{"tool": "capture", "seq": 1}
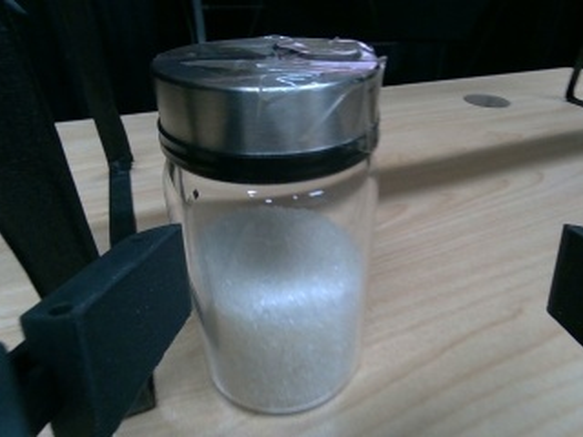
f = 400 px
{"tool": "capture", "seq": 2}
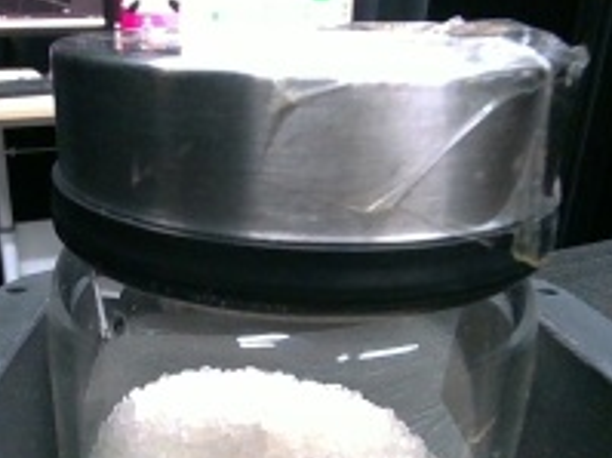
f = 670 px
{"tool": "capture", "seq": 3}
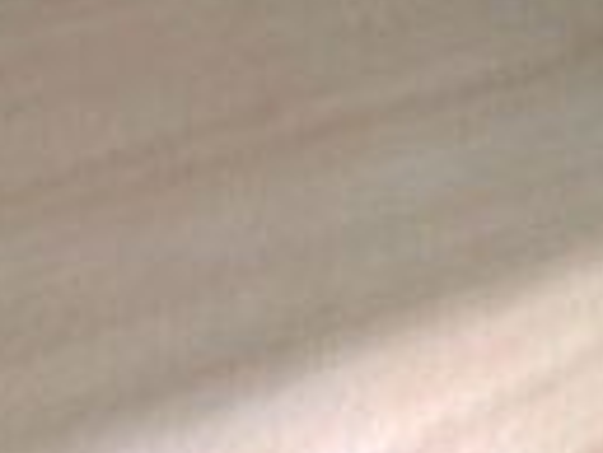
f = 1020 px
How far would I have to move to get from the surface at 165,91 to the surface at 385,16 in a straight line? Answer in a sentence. The distance of the surface at 165,91 from the surface at 385,16 is about 11.3 centimetres.
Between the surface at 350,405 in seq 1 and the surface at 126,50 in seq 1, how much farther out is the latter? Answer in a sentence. The depth gap between the surface at 350,405 in seq 1 and the farther surface at 126,50 in seq 1 is 152.4 centimetres.
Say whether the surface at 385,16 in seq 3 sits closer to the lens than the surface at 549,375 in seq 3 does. no
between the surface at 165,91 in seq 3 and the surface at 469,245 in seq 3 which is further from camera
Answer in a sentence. Ranking the surface at 165,91 in seq 3 and the surface at 469,245 in seq 3 by depth, the farther comes out as the surface at 165,91 in seq 3.
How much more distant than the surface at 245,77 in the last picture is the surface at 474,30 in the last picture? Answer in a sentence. Measured from the camera, the surface at 474,30 in the last picture sits behind the surface at 245,77 in the last picture by 6.4 centimetres.
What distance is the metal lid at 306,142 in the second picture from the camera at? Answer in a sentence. The metal lid at 306,142 in the second picture appears at a camera distance of 6.3 centimetres.
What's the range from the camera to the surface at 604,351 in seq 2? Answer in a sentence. From where the picture was taken, the surface at 604,351 in seq 2 is about 9.0 centimetres away.
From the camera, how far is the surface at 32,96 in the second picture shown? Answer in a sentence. From the lens, the surface at 32,96 in the second picture shown is about 124.8 centimetres away.
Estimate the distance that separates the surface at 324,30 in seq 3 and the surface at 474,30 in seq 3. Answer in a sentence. The 3D distance between the surface at 324,30 in seq 3 and the surface at 474,30 in seq 3 comes to 5.9 centimetres.
